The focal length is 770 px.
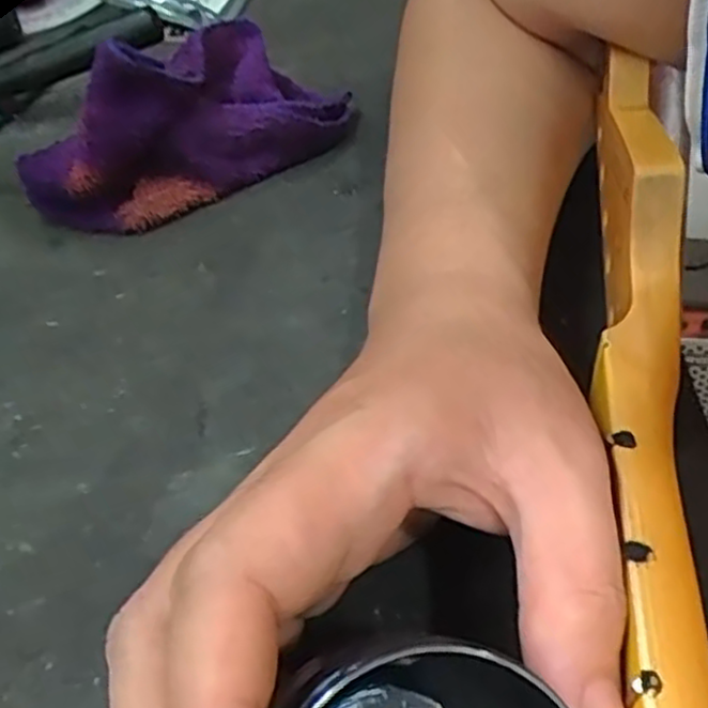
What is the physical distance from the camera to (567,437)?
0.191 meters

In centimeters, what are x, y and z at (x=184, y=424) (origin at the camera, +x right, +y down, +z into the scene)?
(-6.5, 2.7, 29.6)

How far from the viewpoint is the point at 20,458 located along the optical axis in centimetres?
29.1

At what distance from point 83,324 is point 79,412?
0.188ft

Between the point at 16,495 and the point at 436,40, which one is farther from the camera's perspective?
the point at 436,40

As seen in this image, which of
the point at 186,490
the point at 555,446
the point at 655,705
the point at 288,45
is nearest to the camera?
the point at 655,705

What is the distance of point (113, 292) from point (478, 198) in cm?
18.1

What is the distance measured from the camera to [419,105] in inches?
13.33

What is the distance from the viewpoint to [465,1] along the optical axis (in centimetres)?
35.0

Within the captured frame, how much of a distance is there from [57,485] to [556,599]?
0.187 metres

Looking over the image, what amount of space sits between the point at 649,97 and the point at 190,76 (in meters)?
0.216

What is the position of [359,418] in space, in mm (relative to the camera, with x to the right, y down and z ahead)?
(1, 15, 178)

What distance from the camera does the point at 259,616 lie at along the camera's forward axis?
0.144 m

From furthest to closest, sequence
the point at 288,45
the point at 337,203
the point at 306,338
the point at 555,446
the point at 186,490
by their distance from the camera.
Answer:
the point at 288,45, the point at 337,203, the point at 306,338, the point at 186,490, the point at 555,446

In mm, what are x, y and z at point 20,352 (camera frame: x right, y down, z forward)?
(-148, -1, 342)

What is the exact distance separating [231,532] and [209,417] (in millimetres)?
148

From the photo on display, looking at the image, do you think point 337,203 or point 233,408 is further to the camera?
point 337,203

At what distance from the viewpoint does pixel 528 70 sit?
0.319m

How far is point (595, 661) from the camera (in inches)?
6.49

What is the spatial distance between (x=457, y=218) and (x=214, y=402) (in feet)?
0.386

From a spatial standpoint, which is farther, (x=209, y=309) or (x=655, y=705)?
(x=209, y=309)

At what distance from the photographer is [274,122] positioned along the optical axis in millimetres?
396

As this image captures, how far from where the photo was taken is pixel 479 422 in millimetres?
187
